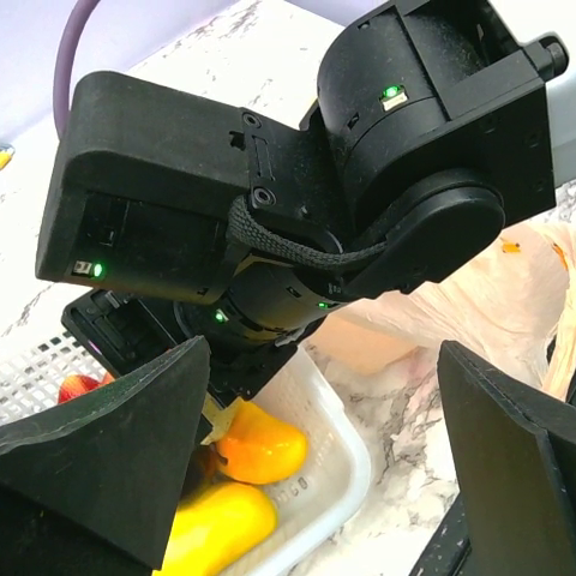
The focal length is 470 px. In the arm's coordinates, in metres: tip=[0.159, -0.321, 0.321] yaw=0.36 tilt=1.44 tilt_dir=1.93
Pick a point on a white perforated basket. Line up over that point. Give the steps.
White perforated basket: pixel (34, 371)
Where the gripper would land: (336, 485)
Error right in the picture ≈ -0.254 m
Error up in the picture ≈ 0.090 m
Picture right, in the arm's axes = (cos(yaw), sin(yaw)) = (cos(0.36), sin(0.36)) = (0.936, 0.352)
Picture up, in the arm's axes = (-sin(yaw), cos(yaw)) = (-0.352, 0.936)
Move = error right × picture right + error up × picture up = -0.254 × (0.936, 0.352) + 0.090 × (-0.352, 0.936) = (-0.269, -0.005) m
Target = tip + move = (0.159, -0.321) + (-0.269, -0.005) = (-0.110, -0.326) m
Distance to move = √((-0.269)² + (-0.005)²) = 0.269 m
Lined up already (within 0.02 m)? 0.269 ≥ 0.02, so no
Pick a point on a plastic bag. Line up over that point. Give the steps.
Plastic bag: pixel (527, 293)
Where the gripper would land: (336, 485)
Error right in the picture ≈ 0.151 m
Error up in the picture ≈ 0.132 m
Picture right, in the arm's axes = (cos(yaw), sin(yaw)) = (cos(0.36), sin(0.36)) = (0.936, 0.352)
Picture up, in the arm's axes = (-sin(yaw), cos(yaw)) = (-0.352, 0.936)
Move = error right × picture right + error up × picture up = 0.151 × (0.936, 0.352) + 0.132 × (-0.352, 0.936) = (0.095, 0.177) m
Target = tip + move = (0.159, -0.321) + (0.095, 0.177) = (0.254, -0.144) m
Distance to move = √(0.095² + 0.177²) = 0.201 m
Lined up already (within 0.02 m)? 0.201 ≥ 0.02, so no
